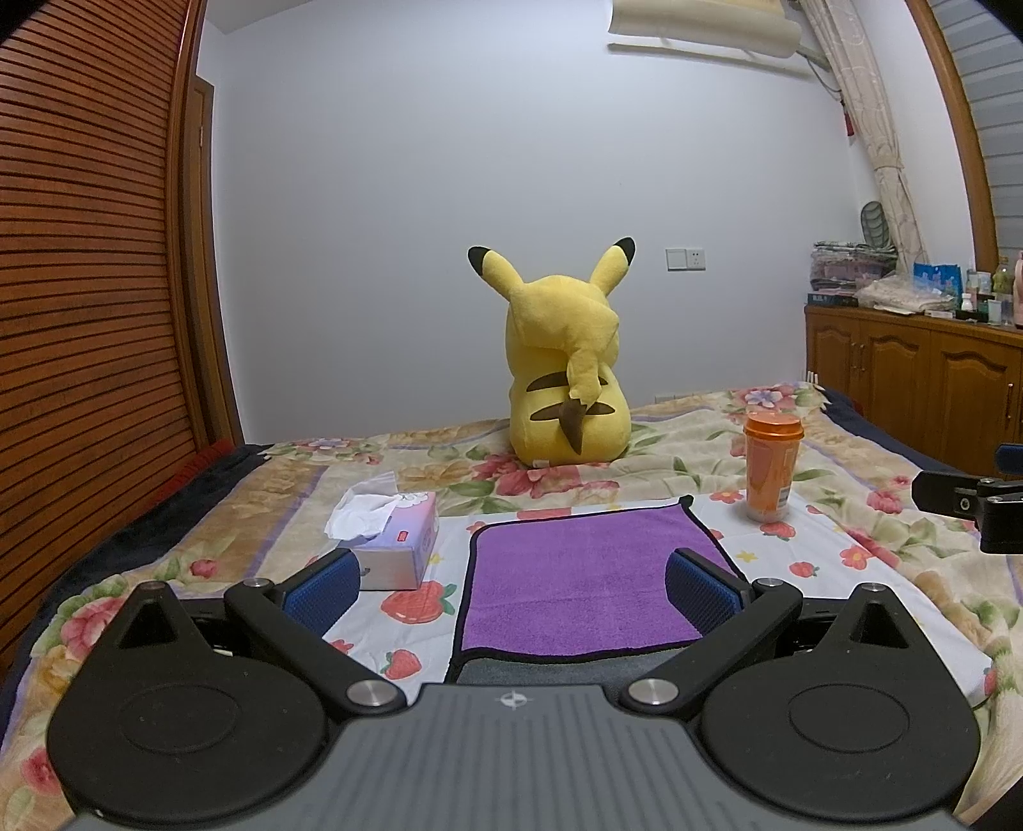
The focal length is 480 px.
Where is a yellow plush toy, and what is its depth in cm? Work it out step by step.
Pixel: (570, 411)
Endpoints: (553, 275), (564, 464)
Apparent size = √((564 − 553)² + (464 − 275)²) = 189 px
True size ≈ 34.9 cm
Distance = focal length × true size / apparent size = 480 × 34.9 / 189 = 88.6 cm
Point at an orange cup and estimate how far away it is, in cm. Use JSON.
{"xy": [772, 436], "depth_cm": 51.7}
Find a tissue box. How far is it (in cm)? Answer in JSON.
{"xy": [392, 560], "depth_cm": 48.3}
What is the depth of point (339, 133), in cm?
152.7
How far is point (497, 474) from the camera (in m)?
0.885
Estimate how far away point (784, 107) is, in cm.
150.8
